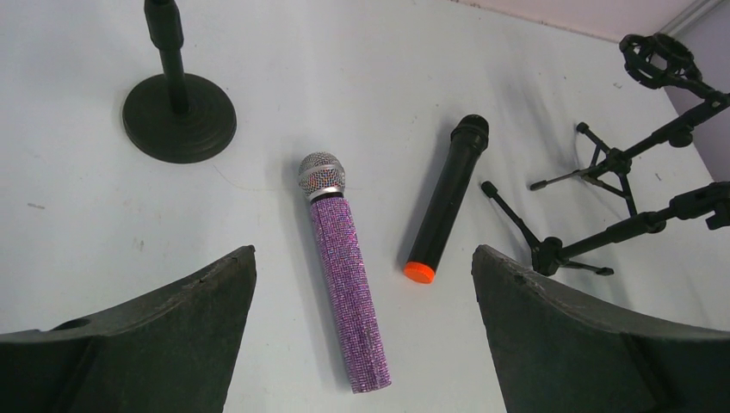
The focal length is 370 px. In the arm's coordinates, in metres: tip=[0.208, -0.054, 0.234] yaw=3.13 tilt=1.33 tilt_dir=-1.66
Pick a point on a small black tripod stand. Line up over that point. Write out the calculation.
Small black tripod stand: at (703, 201)
Where the gripper would land: (291, 328)
Error right in the image ≈ 0.302 m
Error up in the image ≈ 0.084 m
Image right, in the arm's axes = (cos(yaw), sin(yaw)) = (cos(3.13), sin(3.13)) = (-1.000, 0.012)
Image up, in the arm's axes = (-sin(yaw), cos(yaw)) = (-0.012, -1.000)
Move = error right × image right + error up × image up = 0.302 × (-1.000, 0.012) + 0.084 × (-0.012, -1.000) = (-0.303, -0.080) m
Goal = tip + move = (0.208, -0.054) + (-0.303, -0.080) = (-0.095, -0.134) m
Length of the move = √((-0.303)² + (-0.080)²) = 0.313 m
Lined up before moving (within 0.02 m)? 0.313 ≥ 0.02, so no
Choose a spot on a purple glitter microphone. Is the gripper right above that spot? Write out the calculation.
Purple glitter microphone: at (320, 168)
Where the gripper would land: (291, 328)
Error right in the image ≈ 0.011 m
Error up in the image ≈ 0.151 m
Image right, in the arm's axes = (cos(yaw), sin(yaw)) = (cos(3.13), sin(3.13)) = (-1.000, 0.012)
Image up, in the arm's axes = (-sin(yaw), cos(yaw)) = (-0.012, -1.000)
Move = error right × image right + error up × image up = 0.011 × (-1.000, 0.012) + 0.151 × (-0.012, -1.000) = (-0.013, -0.151) m
Goal = tip + move = (0.208, -0.054) + (-0.013, -0.151) = (0.195, -0.205) m
Length of the move = √((-0.013)² + (-0.151)²) = 0.152 m
Lined up (within 0.02 m)? 0.152 ≥ 0.02, so no
